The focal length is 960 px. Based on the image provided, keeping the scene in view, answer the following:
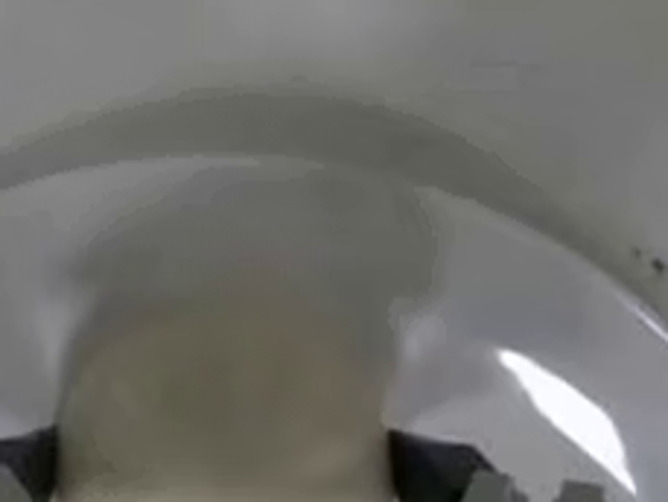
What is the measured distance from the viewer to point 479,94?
0.883ft

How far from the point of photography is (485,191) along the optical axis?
0.27 metres

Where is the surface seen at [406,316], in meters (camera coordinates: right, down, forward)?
(0.017, 0.016, 0.247)

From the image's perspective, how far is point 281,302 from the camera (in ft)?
0.78

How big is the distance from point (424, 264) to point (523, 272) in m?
0.03

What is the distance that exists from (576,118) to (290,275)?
0.315 feet

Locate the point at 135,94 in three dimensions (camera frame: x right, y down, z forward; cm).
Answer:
(-5.2, -4.1, 24.4)

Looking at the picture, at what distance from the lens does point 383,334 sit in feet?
0.81

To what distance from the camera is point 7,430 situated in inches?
8.82

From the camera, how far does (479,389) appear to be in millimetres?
254

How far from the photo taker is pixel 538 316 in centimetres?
25.2

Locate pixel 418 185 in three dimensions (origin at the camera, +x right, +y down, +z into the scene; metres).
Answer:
(0.020, -0.016, 0.241)

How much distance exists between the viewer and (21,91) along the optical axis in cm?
23.7

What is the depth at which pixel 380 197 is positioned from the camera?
0.24 metres
